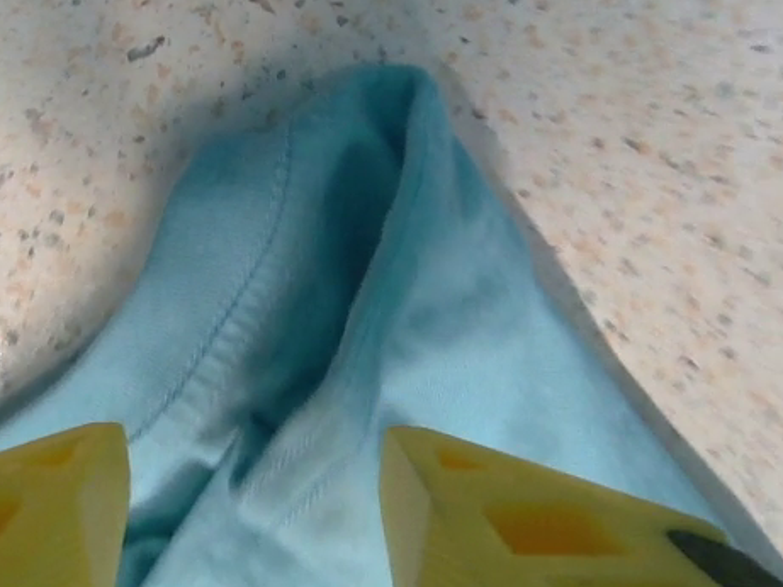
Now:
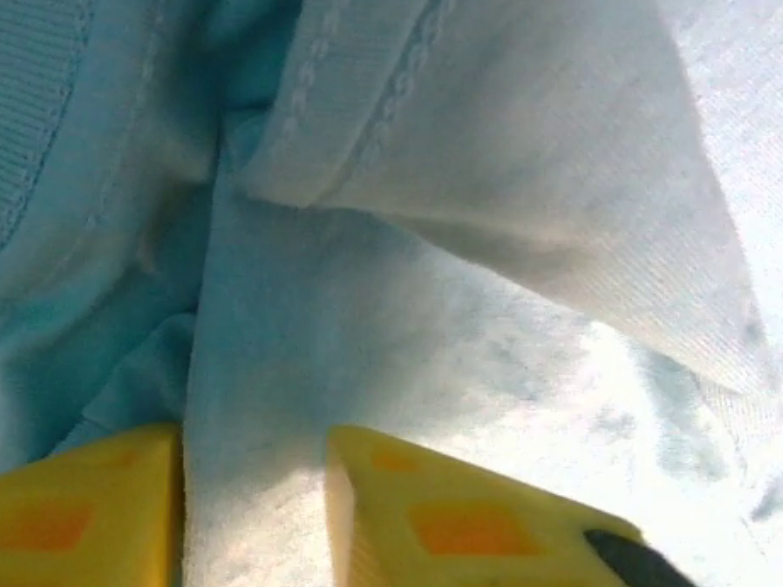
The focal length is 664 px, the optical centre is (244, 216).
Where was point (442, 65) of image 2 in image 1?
out of view
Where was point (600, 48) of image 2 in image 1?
out of view
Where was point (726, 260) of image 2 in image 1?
out of view
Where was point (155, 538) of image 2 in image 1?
on the gripper
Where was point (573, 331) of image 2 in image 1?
out of view
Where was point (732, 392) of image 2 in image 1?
out of view
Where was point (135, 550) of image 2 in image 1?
on the gripper
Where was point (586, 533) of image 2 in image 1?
on the gripper
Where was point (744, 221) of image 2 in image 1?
out of view
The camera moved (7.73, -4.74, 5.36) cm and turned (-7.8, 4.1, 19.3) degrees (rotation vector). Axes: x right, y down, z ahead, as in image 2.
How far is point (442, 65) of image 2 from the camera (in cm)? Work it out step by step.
Match in image 1: out of view, so can't triangulate
Depth ~ 8.9 cm
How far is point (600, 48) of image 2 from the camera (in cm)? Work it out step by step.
Match in image 1: out of view, so can't triangulate
Depth ~ 9.4 cm
